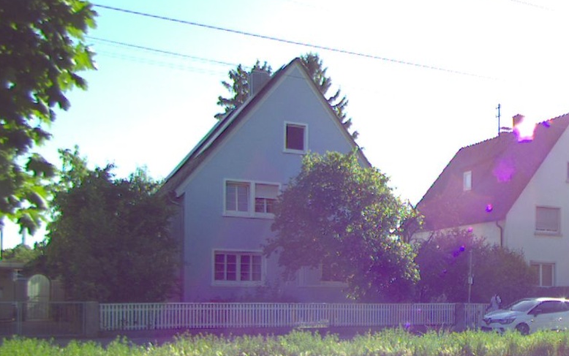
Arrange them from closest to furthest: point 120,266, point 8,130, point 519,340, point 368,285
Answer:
point 8,130, point 519,340, point 120,266, point 368,285

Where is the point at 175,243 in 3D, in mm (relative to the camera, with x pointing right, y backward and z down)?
(-4368, -31114, 2643)

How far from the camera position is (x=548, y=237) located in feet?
119

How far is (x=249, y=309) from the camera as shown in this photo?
24.5 metres

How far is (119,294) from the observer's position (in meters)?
25.0

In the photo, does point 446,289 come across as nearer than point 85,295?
No

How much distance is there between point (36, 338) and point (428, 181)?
101ft

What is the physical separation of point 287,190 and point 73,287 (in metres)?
8.41

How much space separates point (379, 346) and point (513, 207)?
946 inches

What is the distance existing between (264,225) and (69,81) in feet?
86.7

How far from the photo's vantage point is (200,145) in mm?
32447

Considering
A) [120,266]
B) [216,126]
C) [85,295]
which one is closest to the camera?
[85,295]

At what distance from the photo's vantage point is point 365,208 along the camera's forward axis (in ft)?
91.0

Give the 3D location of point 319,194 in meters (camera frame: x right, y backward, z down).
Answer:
(1.40, -28.24, 0.62)

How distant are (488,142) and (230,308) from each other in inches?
1001

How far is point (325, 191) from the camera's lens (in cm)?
3010

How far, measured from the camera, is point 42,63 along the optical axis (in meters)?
4.81

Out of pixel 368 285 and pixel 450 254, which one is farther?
pixel 450 254

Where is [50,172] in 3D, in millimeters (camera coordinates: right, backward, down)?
(-1355, -4708, -7)

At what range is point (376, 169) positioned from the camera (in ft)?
95.7

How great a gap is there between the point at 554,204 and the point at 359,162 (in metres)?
11.6

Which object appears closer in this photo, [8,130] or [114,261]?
[8,130]

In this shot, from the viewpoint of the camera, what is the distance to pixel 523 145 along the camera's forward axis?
38880mm
